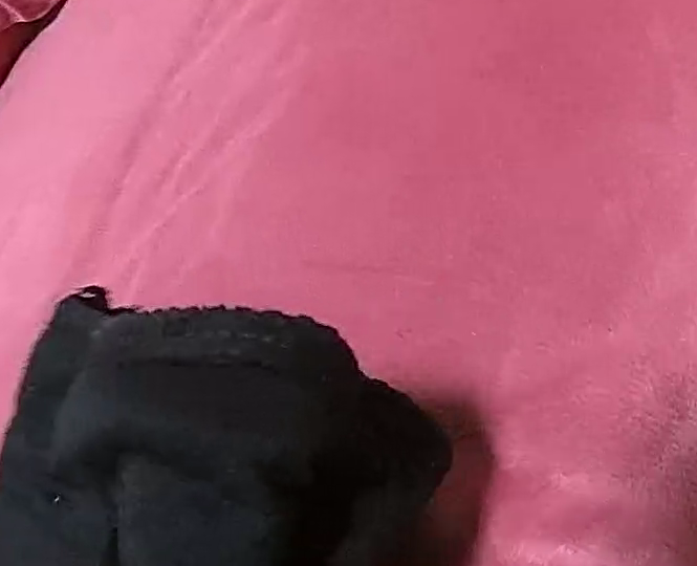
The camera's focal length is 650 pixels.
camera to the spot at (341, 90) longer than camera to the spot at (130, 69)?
no
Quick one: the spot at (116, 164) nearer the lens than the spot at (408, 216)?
no
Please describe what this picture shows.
The picture shows a black fabric item with a ruffled edge at the lower left, against a soft pink fabric surface with light creases.
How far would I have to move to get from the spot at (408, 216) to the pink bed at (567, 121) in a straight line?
roughly 42 millimetres
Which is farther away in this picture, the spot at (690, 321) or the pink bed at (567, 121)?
the pink bed at (567, 121)
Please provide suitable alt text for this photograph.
Black fabric with a ruffled edge on a soft pink cloth surface.
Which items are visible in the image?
A piece of black fabric and a large expanse of pink fabric are visible.
